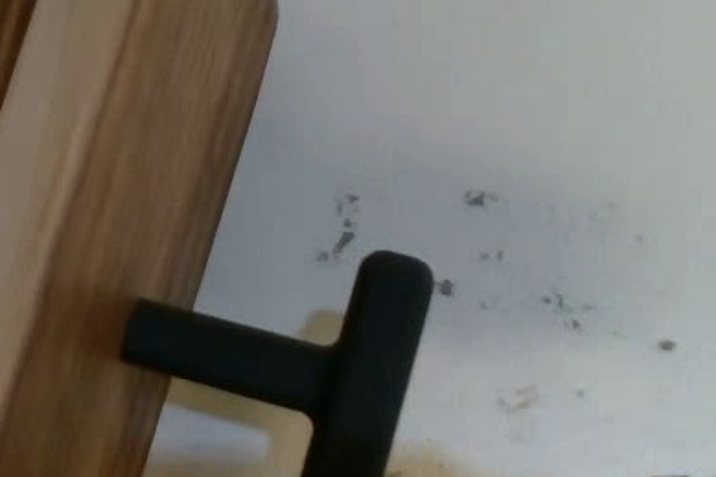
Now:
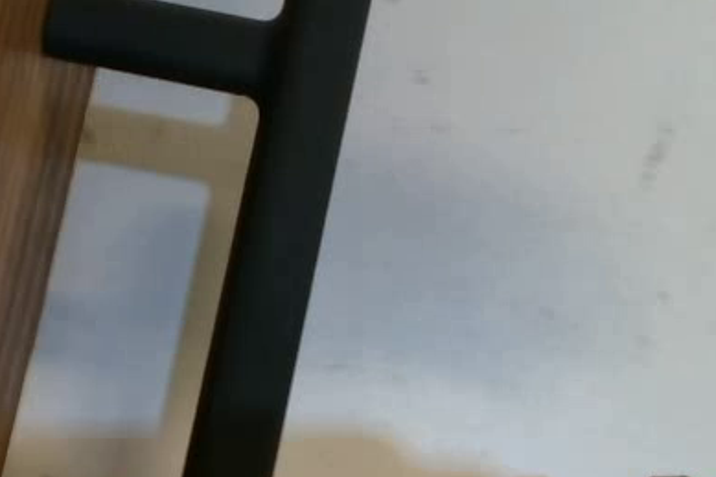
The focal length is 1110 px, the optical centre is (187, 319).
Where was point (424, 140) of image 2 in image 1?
out of view
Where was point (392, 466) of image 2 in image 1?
out of view
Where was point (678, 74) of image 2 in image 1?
out of view
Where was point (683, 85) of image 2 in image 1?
out of view
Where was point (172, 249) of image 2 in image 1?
out of view
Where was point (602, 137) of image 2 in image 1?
out of view
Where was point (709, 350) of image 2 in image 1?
out of view
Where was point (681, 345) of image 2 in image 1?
out of view
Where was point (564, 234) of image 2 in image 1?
out of view
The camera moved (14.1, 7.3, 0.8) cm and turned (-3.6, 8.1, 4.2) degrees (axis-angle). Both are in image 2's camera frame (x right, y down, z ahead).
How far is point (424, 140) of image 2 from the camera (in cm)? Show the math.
In image 1: out of view, so can't triangulate
Depth by eye ≈ 26.3 cm
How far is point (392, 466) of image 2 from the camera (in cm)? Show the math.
In image 1: out of view, so can't triangulate
Depth by eye ≈ 25.1 cm
